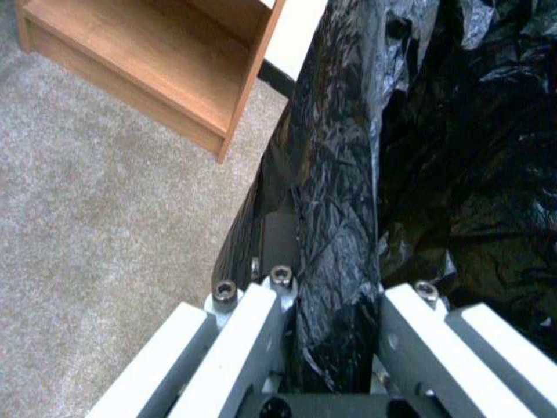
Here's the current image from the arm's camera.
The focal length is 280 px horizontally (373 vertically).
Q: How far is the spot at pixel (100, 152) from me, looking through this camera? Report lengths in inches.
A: Roughly 19.6 inches
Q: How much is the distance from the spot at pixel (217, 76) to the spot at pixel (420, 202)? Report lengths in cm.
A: Roughly 53.1 centimeters
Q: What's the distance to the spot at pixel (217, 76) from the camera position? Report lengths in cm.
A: Roughly 63.6 centimeters
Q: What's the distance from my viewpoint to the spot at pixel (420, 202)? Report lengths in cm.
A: Roughly 21.8 centimeters
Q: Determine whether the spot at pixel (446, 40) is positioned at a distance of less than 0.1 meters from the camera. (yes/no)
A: No
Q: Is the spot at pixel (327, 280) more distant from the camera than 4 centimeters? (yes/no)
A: Yes
